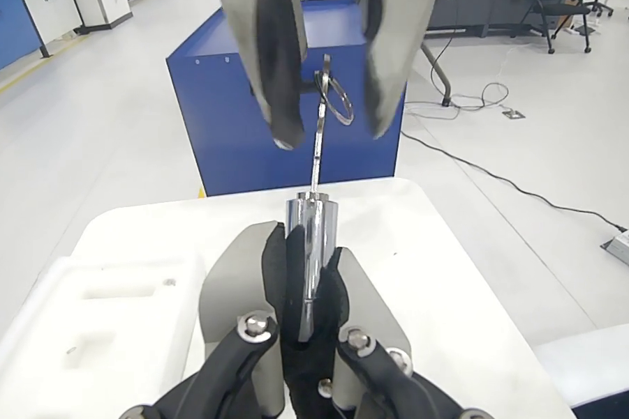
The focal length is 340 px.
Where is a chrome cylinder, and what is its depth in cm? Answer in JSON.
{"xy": [311, 211], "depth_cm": 11.5}
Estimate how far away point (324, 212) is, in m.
0.12
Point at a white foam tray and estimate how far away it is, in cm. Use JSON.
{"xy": [96, 341], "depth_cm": 36.4}
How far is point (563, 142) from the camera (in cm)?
198.5
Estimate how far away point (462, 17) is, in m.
3.69
